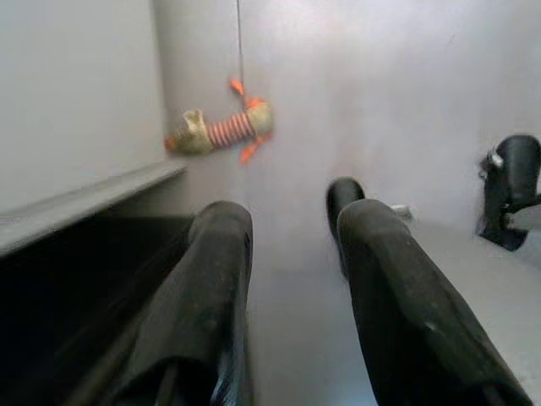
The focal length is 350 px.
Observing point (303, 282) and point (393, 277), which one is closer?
point (393, 277)

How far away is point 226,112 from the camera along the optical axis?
2.060 feet

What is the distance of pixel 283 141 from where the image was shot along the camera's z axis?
63.3 cm

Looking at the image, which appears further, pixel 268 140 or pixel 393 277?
pixel 268 140

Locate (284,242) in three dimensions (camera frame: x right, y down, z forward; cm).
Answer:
(2.1, 7.7, 66.7)

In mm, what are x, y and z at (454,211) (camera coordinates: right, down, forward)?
(335, 18, 636)

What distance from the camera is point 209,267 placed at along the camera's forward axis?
0.065 meters

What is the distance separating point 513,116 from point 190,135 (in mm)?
569

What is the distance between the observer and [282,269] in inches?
26.69

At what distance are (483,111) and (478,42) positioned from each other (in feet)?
0.378

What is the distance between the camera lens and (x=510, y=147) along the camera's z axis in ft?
1.962

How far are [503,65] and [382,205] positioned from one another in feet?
2.136

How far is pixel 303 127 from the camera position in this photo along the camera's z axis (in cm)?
62.6

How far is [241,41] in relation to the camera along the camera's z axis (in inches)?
23.98

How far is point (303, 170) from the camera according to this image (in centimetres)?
64.0

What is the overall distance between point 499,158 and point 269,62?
44.0cm

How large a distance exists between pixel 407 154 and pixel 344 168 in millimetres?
114

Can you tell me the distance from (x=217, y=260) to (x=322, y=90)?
1.948 ft

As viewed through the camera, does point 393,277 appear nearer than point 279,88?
Yes

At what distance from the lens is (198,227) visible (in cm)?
8.1

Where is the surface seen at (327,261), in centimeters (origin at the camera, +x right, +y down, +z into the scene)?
(10.5, 11.6, 67.0)
